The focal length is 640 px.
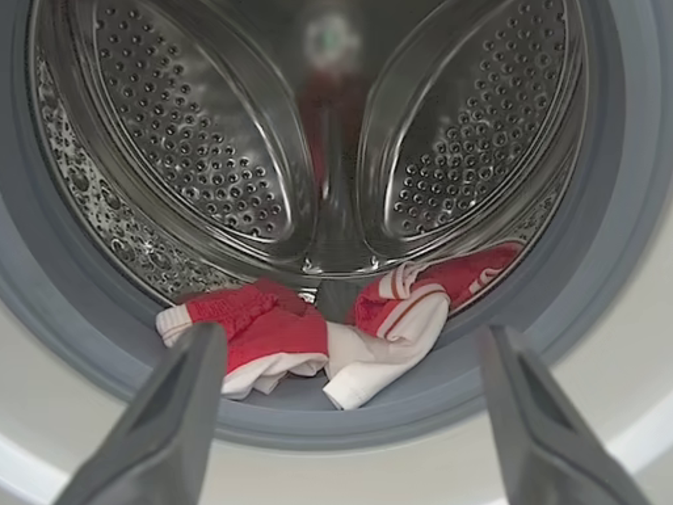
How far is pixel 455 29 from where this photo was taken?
56.7 cm

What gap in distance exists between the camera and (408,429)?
36.3 cm

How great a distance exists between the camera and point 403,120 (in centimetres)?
60.5

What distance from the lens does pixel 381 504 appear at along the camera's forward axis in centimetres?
37.0

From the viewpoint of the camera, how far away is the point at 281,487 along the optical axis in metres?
0.375

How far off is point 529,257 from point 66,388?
256 millimetres

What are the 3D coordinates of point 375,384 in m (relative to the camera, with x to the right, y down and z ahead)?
(0.022, 0.072, 0.343)

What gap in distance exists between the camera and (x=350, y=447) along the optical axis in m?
0.369

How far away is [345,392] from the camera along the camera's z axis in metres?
0.344

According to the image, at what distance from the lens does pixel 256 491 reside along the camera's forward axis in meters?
0.375

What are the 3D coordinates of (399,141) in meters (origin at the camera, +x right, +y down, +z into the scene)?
(0.061, -0.105, 0.616)

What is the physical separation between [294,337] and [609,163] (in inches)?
7.16

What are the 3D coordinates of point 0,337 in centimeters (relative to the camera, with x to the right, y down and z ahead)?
(-17.3, 4.5, 33.5)

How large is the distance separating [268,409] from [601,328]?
0.603 ft

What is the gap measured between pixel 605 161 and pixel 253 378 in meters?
0.205

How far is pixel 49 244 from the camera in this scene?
33.0 centimetres

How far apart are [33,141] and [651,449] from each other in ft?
1.202
